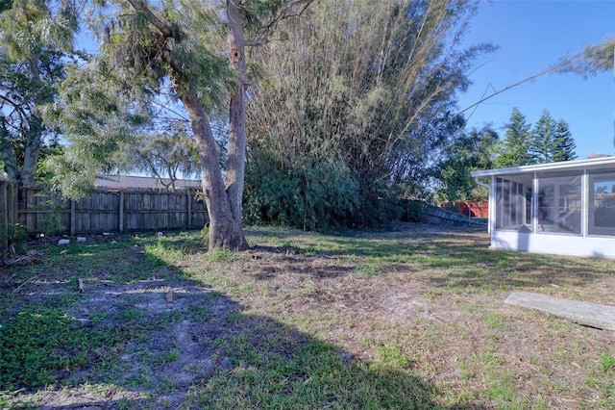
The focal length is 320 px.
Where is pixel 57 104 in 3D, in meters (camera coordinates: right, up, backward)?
(-3.73, 1.50, -4.77)

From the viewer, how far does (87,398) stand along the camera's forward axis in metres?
1.78

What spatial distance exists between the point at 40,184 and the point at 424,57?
10218 millimetres

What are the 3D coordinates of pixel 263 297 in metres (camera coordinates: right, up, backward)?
(-0.47, -1.00, -3.45)

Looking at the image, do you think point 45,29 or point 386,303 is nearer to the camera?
point 386,303

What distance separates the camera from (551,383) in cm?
194

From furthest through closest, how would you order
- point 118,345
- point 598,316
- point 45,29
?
point 45,29
point 598,316
point 118,345

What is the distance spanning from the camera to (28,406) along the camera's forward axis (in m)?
1.67

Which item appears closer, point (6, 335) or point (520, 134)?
point (6, 335)

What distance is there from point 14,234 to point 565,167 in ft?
32.1

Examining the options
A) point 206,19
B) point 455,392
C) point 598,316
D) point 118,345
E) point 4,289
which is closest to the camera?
point 455,392

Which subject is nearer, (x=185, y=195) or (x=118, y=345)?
(x=118, y=345)

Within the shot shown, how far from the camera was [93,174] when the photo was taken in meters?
4.83

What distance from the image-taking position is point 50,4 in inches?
186

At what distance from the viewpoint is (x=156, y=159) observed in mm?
12828

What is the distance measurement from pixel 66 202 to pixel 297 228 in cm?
575

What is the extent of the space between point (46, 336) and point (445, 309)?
135 inches

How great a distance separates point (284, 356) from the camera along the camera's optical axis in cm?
225

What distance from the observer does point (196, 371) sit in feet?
6.82

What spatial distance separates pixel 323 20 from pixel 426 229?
25.2 ft

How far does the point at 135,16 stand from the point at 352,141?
6881 millimetres

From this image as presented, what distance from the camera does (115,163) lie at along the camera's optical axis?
559cm

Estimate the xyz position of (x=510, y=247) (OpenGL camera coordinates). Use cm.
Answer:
(459, -97, -721)
